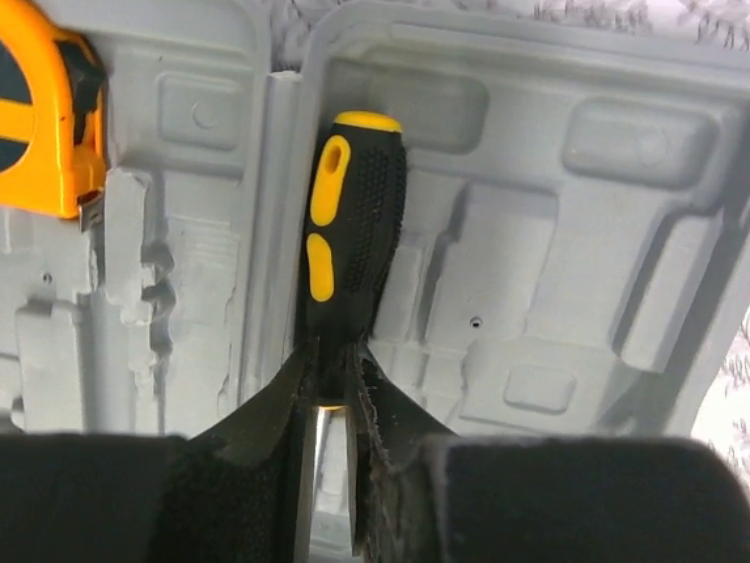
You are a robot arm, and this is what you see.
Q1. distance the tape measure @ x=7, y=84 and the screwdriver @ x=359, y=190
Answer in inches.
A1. ~3.6 inches

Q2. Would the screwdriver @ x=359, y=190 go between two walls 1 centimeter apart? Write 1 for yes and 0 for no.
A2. 0

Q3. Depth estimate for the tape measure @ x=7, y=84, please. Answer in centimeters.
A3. ~12.7 centimeters

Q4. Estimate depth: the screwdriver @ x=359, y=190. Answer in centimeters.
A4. ~12.4 centimeters

